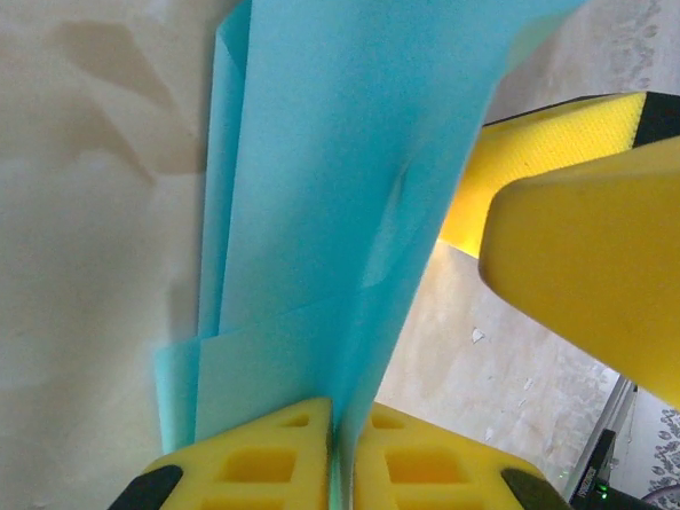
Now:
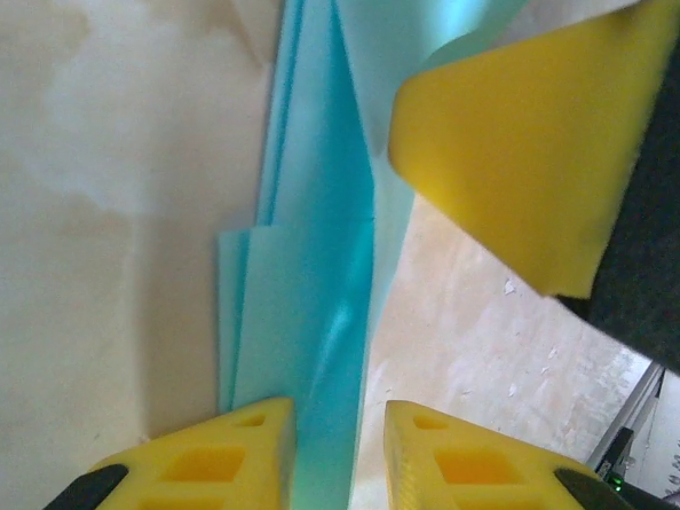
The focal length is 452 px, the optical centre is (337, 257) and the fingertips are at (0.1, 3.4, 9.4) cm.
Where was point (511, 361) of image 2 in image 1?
[486, 405]
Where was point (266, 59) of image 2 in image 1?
[162, 169]
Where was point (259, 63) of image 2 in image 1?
[150, 175]
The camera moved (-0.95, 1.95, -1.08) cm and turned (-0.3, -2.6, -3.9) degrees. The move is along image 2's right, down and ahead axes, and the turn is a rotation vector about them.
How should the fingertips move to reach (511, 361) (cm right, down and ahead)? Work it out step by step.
Match in image 1: (486, 405)
Lens distortion: small
Without the rotation = (486, 405) rotated by (0.3, 2.6, 3.9) degrees = (498, 415)
Parallax in y = 415 - 361 = 54 px
Pixels from centre = 415 - 257 = 158 px
Depth = (focal length * move down - pixels from centre * move ahead) / parallax = (452 * 1.95 - 158 * (-1.08)) / 54 = (881.4 - (-170.64)) / 54 = 1052.04 / 54 = 19.5 cm
Right of the camera = (x - centre x) * depth / focal length = (511 - 337) * 19.5 / 452 = 7.5 cm
Down from the camera = (y - centre y) * depth / focal length = (361 - 257) * 19.5 / 452 = 4.5 cm
Offset = (right, down, depth) - fingertips = (7.5, 4.5, 19.5) - (0.1, 3.4, 9.4) = (7.4, 1.1, 10.1) cm
Would closing now pinch that exact spot? no
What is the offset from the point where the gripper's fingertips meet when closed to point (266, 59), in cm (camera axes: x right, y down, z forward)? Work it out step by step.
Match in image 1: (162, 169)
Lens distortion: small
Without the rotation = (162, 169) rotated by (0.3, 2.6, 3.9) degrees = (191, 157)
Parallax in y = 157 - 59 = 98 px
Pixels from centre = 157 - 257 = -100 px
Depth = (focal length * move down - pixels from centre * move ahead) / parallax = (452 * 1.95 - (-100) * (-1.08)) / 98 = (881.4 - 108) / 98 = 773.4 / 98 = 7.9 cm
Right of the camera = (x - centre x) * depth / focal length = (266 - 337) * 7.9 / 452 = -1.2 cm
Down from the camera = (y - centre y) * depth / focal length = (59 - 257) * 7.9 / 452 = -3.5 cm
Offset = (right, down, depth) - fingertips = (-1.2, -3.5, 7.9) - (0.1, 3.4, 9.4) = (-1.3, -6.9, -1.5) cm
Would closing now pinch that exact spot? no
